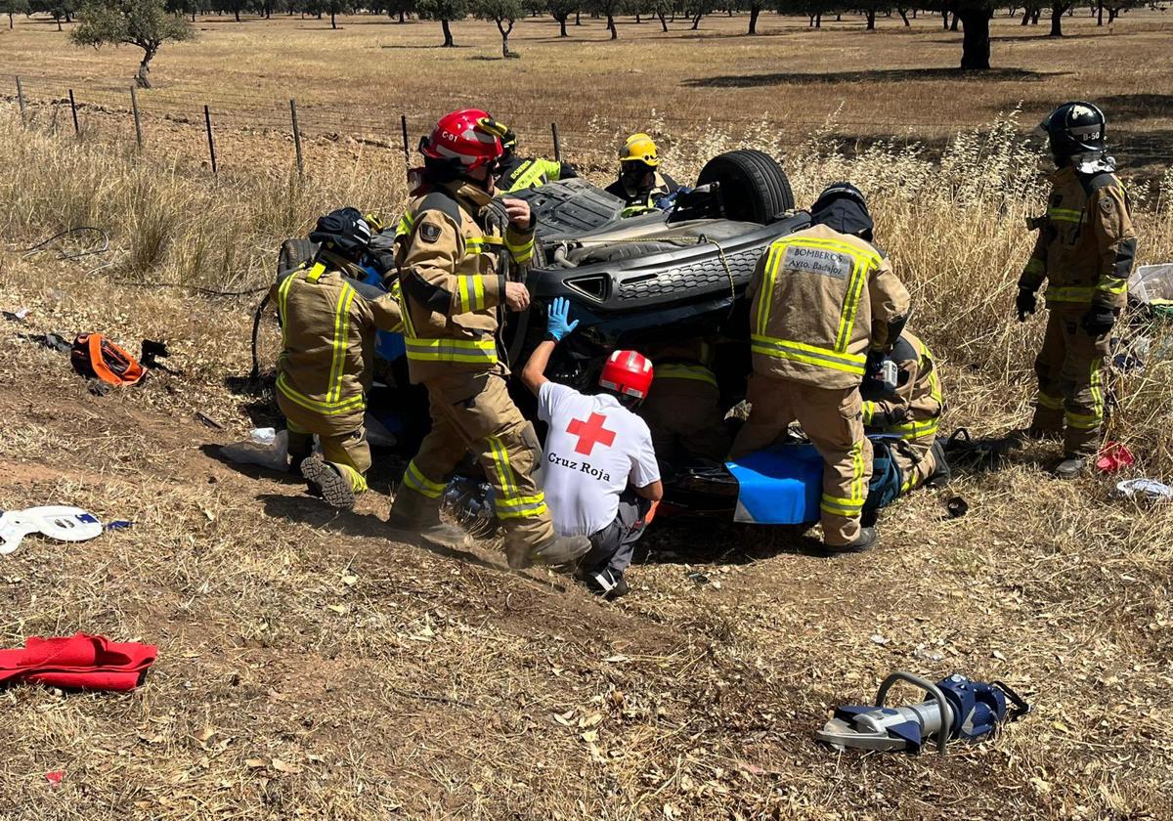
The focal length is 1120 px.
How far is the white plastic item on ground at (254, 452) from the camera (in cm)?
614.5
